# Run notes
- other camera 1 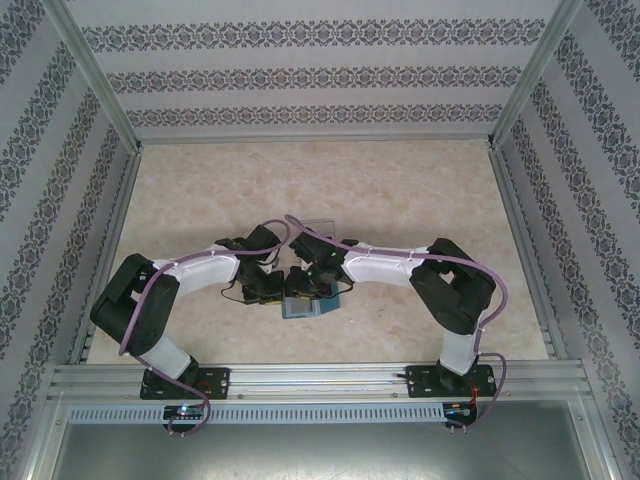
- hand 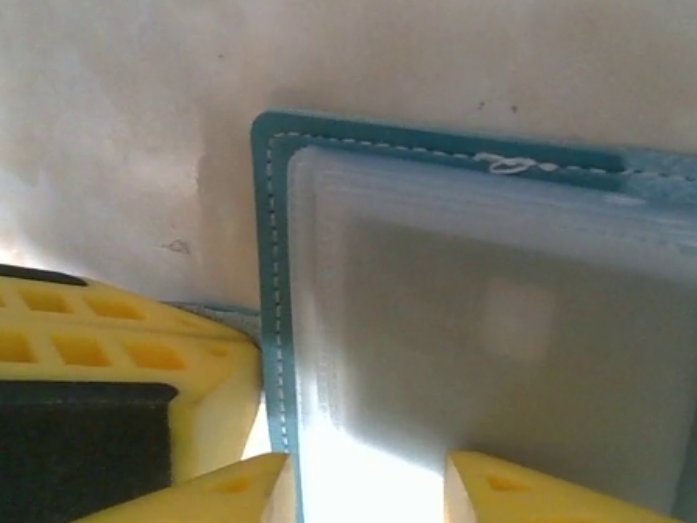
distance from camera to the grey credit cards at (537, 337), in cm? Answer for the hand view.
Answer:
8.6 cm
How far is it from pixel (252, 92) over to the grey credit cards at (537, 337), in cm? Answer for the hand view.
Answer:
6.1 cm
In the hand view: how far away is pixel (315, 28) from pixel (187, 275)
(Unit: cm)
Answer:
6.2 cm
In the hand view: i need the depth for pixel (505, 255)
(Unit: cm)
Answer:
8.4 cm
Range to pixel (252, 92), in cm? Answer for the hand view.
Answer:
10.4 cm
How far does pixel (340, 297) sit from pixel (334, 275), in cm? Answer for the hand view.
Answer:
0.4 cm
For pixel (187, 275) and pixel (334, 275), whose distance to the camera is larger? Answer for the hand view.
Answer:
pixel (187, 275)
